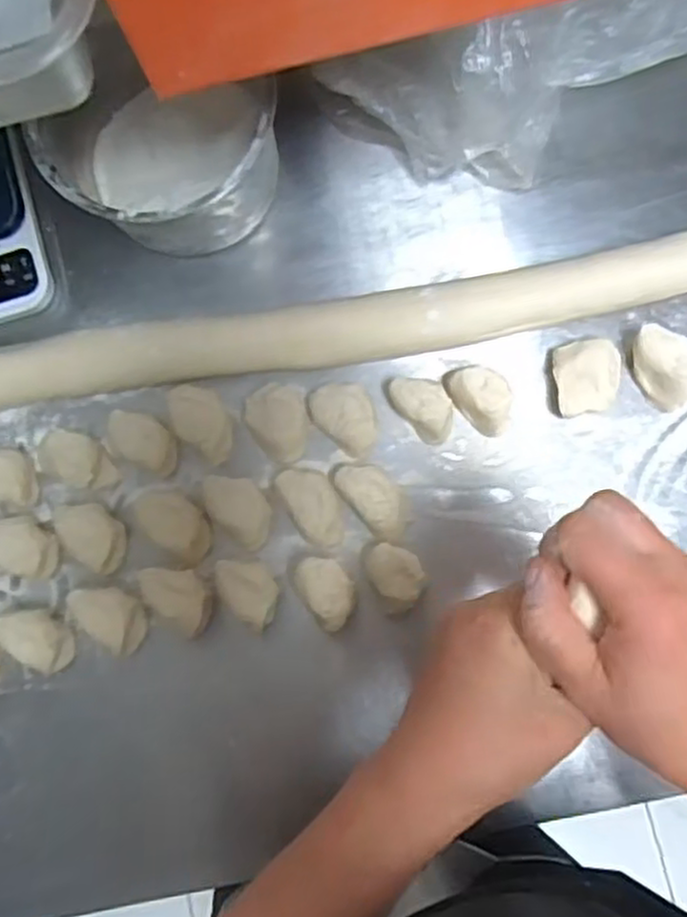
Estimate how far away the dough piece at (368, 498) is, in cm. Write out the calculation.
Edge pixels: (339, 464), (400, 536)
Real size ≈ 6.8 cm
Apparent size = √((400 - 339)² + (536 - 464)²) = 94 px
Focal length ≈ 740 px
Distance = focal length × real size / apparent size = 740 × 6.8 / 94 = 53.5 cm
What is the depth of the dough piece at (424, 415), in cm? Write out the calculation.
Edge pixels: (390, 379), (446, 440)
Real size ≈ 6.1 cm
Apparent size = √((446 - 390)² + (440 - 379)²) = 83 px
Distance = focal length × real size / apparent size = 740 × 6.1 / 83 = 54.4 cm
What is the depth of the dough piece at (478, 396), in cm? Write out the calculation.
Edge pixels: (483, 366), (483, 434)
Real size ≈ 5.0 cm
Apparent size = 434 - 366 = 68 px
Distance = focal length × real size / apparent size = 740 × 5.0 / 68 = 54.4 cm
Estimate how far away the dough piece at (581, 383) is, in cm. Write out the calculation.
Edge pixels: (586, 338), (585, 414)
Real size ≈ 5.6 cm
Apparent size = √((586 - 585)² + (414 - 338)²) = 76 px
Distance = focal length × real size / apparent size = 740 × 5.6 / 76 = 54.5 cm
